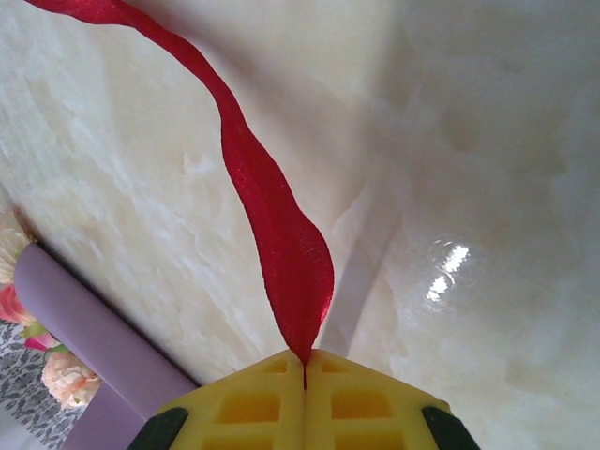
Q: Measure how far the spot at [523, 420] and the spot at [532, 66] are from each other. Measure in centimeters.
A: 11 cm.
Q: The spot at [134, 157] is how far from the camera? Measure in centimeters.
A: 16 cm.
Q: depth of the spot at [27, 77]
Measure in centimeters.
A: 18 cm.
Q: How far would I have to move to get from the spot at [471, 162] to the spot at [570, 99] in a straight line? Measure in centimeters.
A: 2 cm.
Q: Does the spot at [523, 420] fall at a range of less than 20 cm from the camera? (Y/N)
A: Y.
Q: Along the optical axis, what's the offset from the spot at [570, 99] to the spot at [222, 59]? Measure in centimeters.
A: 4 cm.
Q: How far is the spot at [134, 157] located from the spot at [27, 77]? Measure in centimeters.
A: 8 cm.
